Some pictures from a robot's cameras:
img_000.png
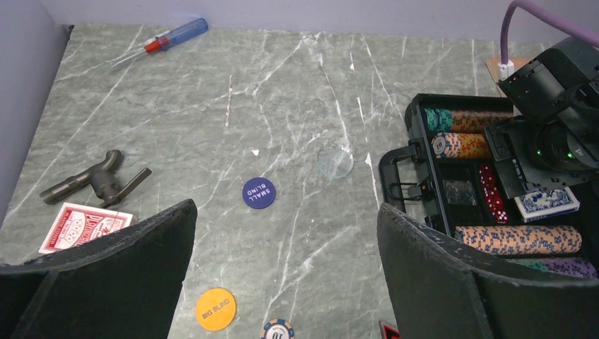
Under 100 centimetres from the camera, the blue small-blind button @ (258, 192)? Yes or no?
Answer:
yes
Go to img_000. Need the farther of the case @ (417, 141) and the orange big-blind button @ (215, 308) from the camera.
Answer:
In terms of distance to the camera, between the case @ (417, 141) and the orange big-blind button @ (215, 308) the larger belongs to the case.
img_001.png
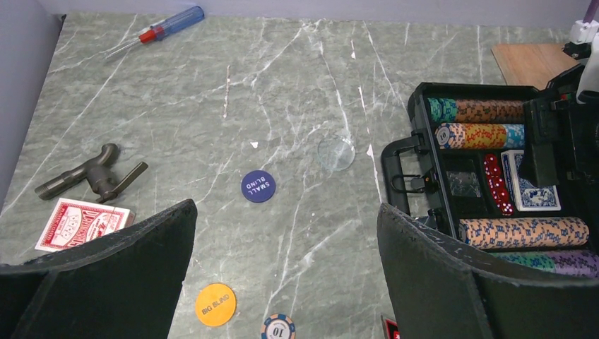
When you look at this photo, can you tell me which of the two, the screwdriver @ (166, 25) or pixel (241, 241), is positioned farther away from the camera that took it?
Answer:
From the camera's viewpoint, the farther of the screwdriver @ (166, 25) and pixel (241, 241) is the screwdriver @ (166, 25).
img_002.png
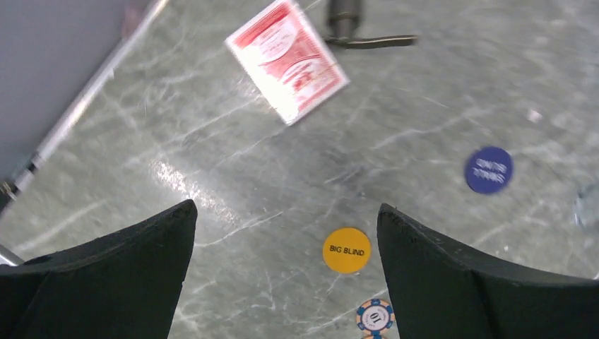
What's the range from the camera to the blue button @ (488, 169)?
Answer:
Seen from the camera, the blue button @ (488, 169) lies at a depth of 29.6 centimetres.
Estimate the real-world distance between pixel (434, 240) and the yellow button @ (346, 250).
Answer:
Taking depth into account, pixel (434, 240) and the yellow button @ (346, 250) are 21.5 centimetres apart.
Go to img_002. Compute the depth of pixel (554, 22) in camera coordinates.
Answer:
The estimated depth of pixel (554, 22) from the camera is 28.0 centimetres.
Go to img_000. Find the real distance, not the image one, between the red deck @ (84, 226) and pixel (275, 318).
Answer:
The Euclidean distance from the red deck @ (84, 226) to pixel (275, 318) measures 26.9 centimetres.
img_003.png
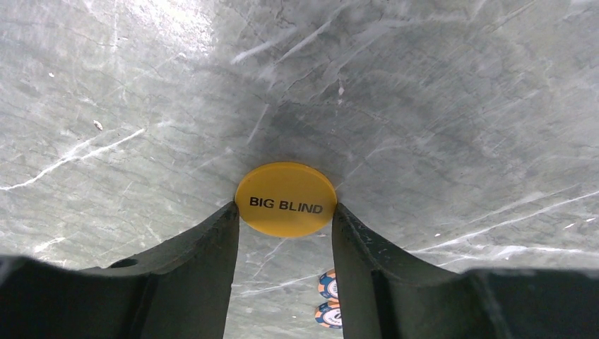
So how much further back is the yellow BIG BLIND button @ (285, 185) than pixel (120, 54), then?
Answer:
Taking pixel (120, 54) as the reference, the yellow BIG BLIND button @ (285, 185) is farther away by 3.3 centimetres.
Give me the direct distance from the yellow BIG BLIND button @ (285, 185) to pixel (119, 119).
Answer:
In the real scene, the yellow BIG BLIND button @ (285, 185) and pixel (119, 119) are separated by 7.2 centimetres, point to point.
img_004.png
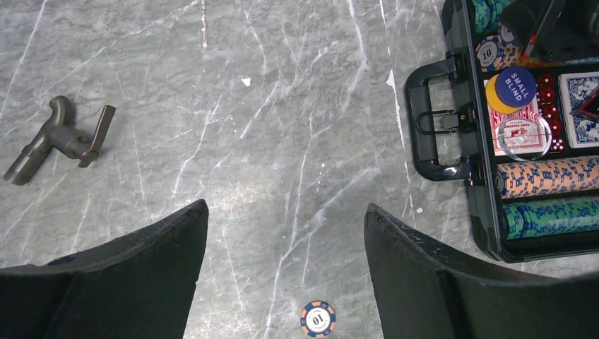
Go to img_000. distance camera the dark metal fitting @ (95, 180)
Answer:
The photo places the dark metal fitting @ (95, 180) at a depth of 40.1 centimetres.
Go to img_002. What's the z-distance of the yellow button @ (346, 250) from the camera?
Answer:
Looking through the camera, the yellow button @ (346, 250) is about 30.3 centimetres away.
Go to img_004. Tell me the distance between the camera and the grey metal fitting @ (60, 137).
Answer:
The estimated depth of the grey metal fitting @ (60, 137) from the camera is 32.5 centimetres.
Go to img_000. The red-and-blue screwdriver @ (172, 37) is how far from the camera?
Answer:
The distance between the lens and the red-and-blue screwdriver @ (172, 37) is 53.6 centimetres.
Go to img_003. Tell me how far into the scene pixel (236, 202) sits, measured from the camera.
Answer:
Looking through the camera, pixel (236, 202) is about 14.4 centimetres away.
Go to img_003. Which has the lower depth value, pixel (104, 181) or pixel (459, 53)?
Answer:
Comparing how far pixel (104, 181) and pixel (459, 53) are from the camera, the nearer is pixel (459, 53).
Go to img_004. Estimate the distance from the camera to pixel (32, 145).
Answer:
From the lens, pixel (32, 145) is about 33.0 centimetres away.
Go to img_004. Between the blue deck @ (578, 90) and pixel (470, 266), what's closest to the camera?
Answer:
In the comparison between the blue deck @ (578, 90) and pixel (470, 266), the closer to the camera is pixel (470, 266).
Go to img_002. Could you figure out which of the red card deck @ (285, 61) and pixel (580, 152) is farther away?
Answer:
Seen from the camera, of the red card deck @ (285, 61) and pixel (580, 152) the further one is pixel (580, 152).
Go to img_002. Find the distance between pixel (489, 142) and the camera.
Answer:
The distance between the lens and pixel (489, 142) is 29.5 centimetres.
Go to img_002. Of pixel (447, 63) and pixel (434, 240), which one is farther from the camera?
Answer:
Comparing pixel (434, 240) with pixel (447, 63), the object at greater depth is pixel (447, 63).
